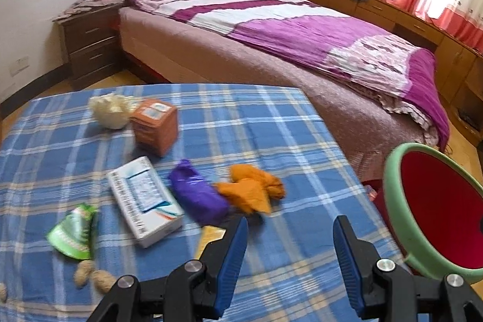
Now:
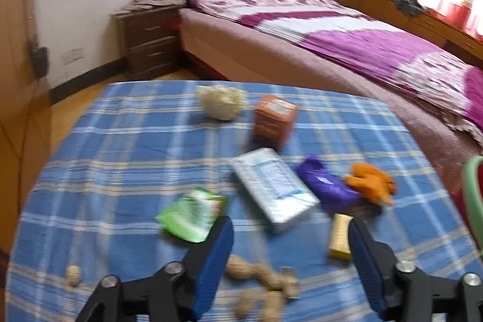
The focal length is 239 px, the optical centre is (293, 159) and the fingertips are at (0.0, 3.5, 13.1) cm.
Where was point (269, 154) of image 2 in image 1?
[144, 163]
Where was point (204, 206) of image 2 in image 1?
[81, 222]
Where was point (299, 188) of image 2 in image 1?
[166, 199]
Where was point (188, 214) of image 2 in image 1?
[70, 230]
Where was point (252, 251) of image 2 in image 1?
[123, 266]
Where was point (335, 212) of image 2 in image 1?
[204, 223]
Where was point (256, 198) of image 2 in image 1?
[124, 212]
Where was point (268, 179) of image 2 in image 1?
[138, 191]
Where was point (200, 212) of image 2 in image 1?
[79, 228]
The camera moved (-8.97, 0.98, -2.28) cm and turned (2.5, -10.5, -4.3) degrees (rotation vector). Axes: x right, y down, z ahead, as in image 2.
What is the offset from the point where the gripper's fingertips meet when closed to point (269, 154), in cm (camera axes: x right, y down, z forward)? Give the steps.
In image 1: (144, 163)
Lens distortion: too large to triangulate
Depth by eye ~ 26.4 cm
Right of the camera = (x - centre x) * depth / focal length = (269 - 293) * 26.4 / 239 = -2.7 cm
Down from the camera = (y - centre y) * depth / focal length = (154 - 159) * 26.4 / 239 = -0.6 cm
Offset = (right, down, depth) - fingertips = (-2.7, -0.6, 26.4) - (0.0, 3.5, 13.1) = (-2.7, -4.1, 13.3) cm
Between the fingers? no
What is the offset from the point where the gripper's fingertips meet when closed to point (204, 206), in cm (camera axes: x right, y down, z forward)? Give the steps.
In image 1: (81, 222)
Lens distortion: too large to triangulate
Depth by eye ~ 21.0 cm
Right of the camera ~ -8.4 cm
Down from the camera ~ 4.4 cm
Offset = (right, down, depth) - fingertips = (-8.4, 4.4, 21.0) - (0.0, 3.5, 13.1) = (-8.4, 0.9, 7.9) cm
Between the fingers? no
